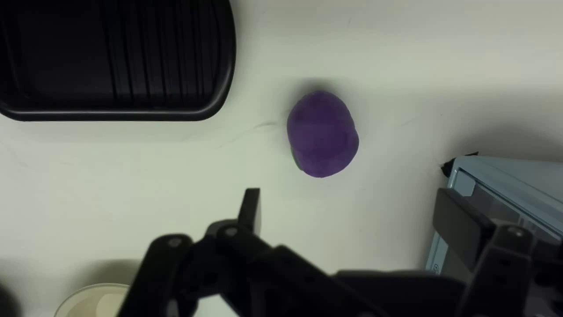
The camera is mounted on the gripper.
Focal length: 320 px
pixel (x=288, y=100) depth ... 35.8 centimeters
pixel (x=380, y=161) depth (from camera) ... 38.6 centimeters
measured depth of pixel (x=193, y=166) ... 37.9 centimeters
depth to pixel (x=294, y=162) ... 38.1 centimeters
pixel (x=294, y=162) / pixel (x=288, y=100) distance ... 7.3 centimeters
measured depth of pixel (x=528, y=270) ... 8.9 centimeters
